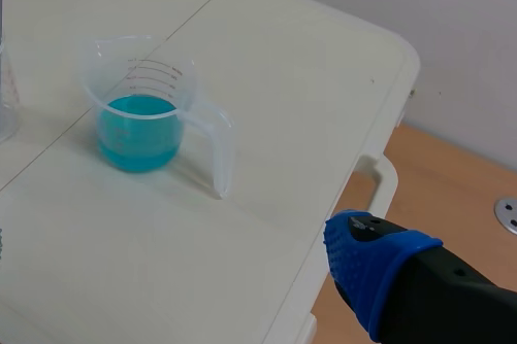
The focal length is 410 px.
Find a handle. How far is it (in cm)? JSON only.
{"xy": [381, 170], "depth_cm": 40.2}
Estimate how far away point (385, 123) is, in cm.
42.0
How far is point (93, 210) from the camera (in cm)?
34.1
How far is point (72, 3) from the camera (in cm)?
48.6
